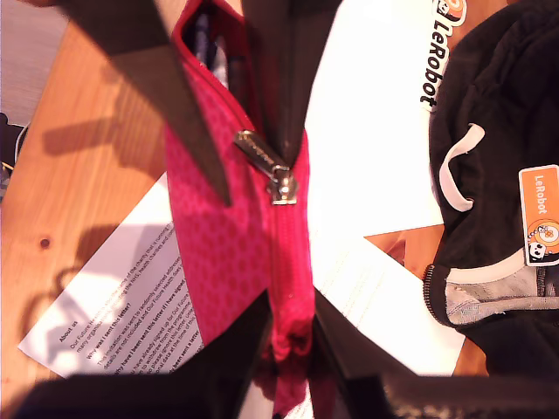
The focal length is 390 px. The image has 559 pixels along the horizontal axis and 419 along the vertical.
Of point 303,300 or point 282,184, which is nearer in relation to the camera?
point 303,300

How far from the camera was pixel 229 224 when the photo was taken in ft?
0.489

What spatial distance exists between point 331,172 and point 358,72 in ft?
0.370

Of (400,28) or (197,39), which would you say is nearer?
(197,39)

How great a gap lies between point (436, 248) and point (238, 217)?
0.924ft

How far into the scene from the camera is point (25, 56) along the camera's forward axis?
98.5 cm

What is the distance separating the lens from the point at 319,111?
0.369 metres

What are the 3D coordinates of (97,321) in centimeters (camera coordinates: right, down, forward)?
(-12.8, 7.5, 27.1)

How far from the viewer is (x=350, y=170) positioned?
36.4cm

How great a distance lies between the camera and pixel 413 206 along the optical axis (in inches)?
14.84

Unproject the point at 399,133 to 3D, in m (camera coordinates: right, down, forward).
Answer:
(0.113, -0.078, 0.392)

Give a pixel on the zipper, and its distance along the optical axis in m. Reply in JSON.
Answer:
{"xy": [284, 261], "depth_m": 0.108}

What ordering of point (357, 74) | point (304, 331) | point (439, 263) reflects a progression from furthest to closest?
point (357, 74) → point (439, 263) → point (304, 331)

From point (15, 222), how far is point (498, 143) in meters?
0.440

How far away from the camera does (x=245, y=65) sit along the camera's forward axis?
0.157 metres

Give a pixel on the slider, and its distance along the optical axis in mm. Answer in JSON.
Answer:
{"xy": [282, 187], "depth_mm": 122}

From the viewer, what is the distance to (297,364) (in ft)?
0.341

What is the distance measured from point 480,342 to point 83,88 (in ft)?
1.289

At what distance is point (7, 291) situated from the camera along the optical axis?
0.259 metres
